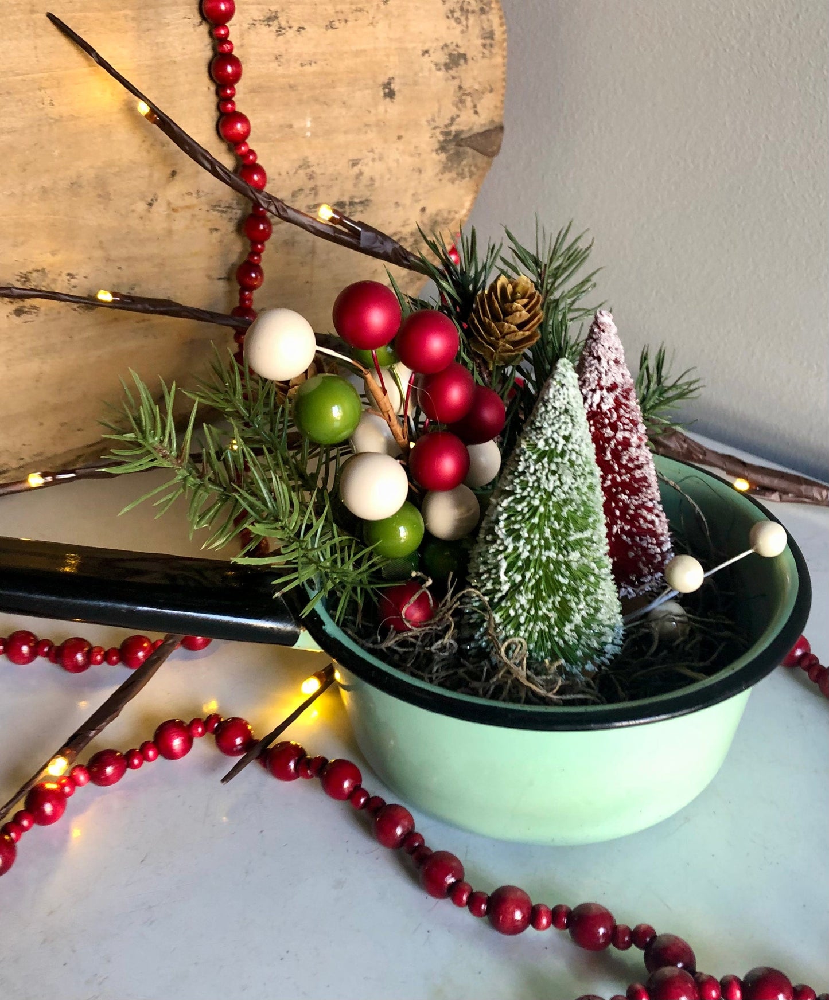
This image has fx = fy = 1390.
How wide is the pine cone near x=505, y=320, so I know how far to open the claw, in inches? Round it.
~1 in
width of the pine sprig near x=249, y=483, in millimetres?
~52 mm
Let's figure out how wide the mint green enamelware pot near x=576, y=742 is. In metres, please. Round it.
~0.14 m
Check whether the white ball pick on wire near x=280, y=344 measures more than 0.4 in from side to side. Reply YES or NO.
YES
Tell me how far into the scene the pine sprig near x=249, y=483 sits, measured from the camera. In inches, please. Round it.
~18 in
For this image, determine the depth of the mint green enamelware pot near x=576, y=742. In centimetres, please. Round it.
~42 cm
